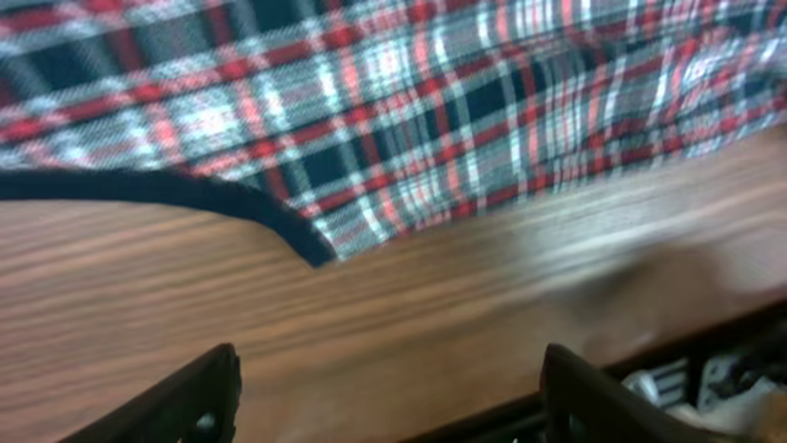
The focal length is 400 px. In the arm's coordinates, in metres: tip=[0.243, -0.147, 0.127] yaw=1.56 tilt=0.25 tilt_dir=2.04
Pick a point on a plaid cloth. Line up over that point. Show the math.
Plaid cloth: pixel (384, 116)
Where the gripper would land: (340, 209)
Offset right in the image ≈ 0.023 m
Offset up in the image ≈ 0.047 m
Image right, in the arm's axes = (cos(yaw), sin(yaw)) = (cos(1.56), sin(1.56)) = (0.011, 1.000)
Image up, in the arm's axes = (-sin(yaw), cos(yaw)) = (-1.000, 0.011)
Move = offset right × image right + offset up × image up = 0.023 × (0.011, 1.000) + 0.047 × (-1.000, 0.011) = (-0.047, 0.024) m
Target = tip + move = (0.243, -0.147) + (-0.047, 0.024) = (0.196, -0.123) m
Length of the move = √((-0.047)² + 0.024²) = 0.053 m
Lined up before the move (within 0.02 m)? 0.053 ≥ 0.02, so no
